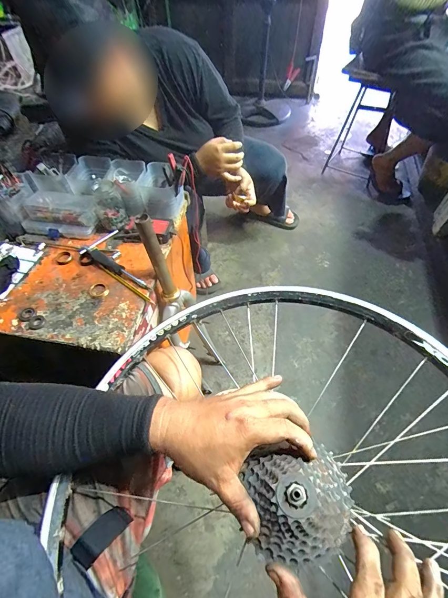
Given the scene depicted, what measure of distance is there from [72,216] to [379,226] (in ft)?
4.46

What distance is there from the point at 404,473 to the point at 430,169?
1.25 metres

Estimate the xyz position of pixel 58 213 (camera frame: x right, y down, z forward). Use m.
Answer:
(-0.383, -0.198, 0.726)

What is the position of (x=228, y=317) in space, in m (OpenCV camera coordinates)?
(0.017, 0.068, 1.166)

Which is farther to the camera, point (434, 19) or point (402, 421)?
point (434, 19)

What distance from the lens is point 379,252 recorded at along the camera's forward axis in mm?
1396

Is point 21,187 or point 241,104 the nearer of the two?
point 21,187

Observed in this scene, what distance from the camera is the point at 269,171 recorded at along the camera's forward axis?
1.08m

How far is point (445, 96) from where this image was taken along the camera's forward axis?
114.8cm

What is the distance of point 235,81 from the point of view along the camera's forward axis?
7.465 feet

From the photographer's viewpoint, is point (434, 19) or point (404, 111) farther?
point (404, 111)

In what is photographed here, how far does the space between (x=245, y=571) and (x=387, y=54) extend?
1.80m

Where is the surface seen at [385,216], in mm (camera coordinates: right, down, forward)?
(806, -412, 1567)

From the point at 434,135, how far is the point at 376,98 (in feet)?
1.39

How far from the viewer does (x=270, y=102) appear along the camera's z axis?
7.050 feet

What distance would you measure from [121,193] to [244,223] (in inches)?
32.08

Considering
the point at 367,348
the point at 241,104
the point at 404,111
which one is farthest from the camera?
the point at 241,104

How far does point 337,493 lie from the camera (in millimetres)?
325

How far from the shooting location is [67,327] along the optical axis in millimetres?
596

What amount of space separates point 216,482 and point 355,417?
780mm

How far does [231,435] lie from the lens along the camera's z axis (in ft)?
1.05

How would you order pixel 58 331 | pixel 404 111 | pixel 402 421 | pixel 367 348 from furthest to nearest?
1. pixel 404 111
2. pixel 367 348
3. pixel 402 421
4. pixel 58 331

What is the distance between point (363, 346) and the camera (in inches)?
42.31
